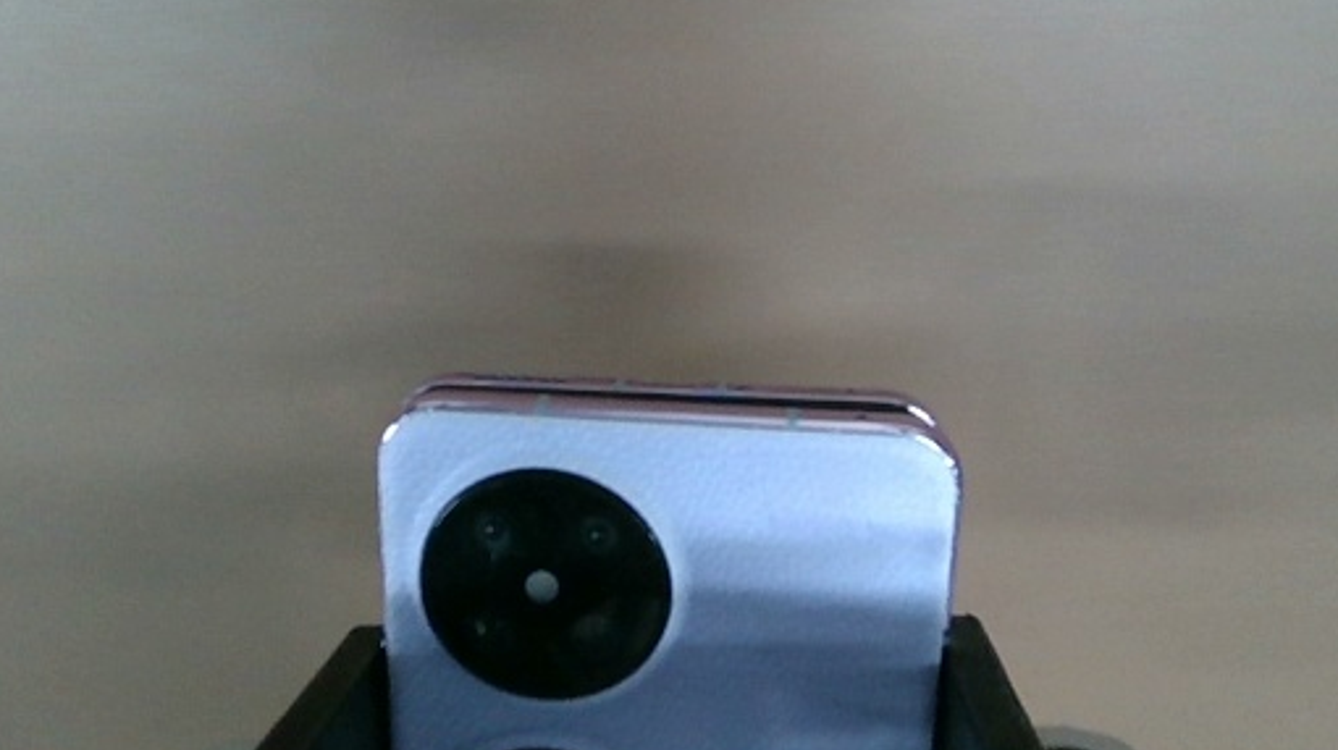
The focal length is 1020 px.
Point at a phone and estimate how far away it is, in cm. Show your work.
Position in the image: (665, 601)
Edges: (386, 641), (943, 641)
Apparent size = 943 - 386 = 557 px
Actual size ~ 7.0 cm
Depth = focal length * actual size / apparent size = 1020 * 7.0 / 557 = 12.8 cm
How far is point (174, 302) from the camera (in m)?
0.258
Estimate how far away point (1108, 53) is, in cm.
22.3
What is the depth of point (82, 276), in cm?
25.7
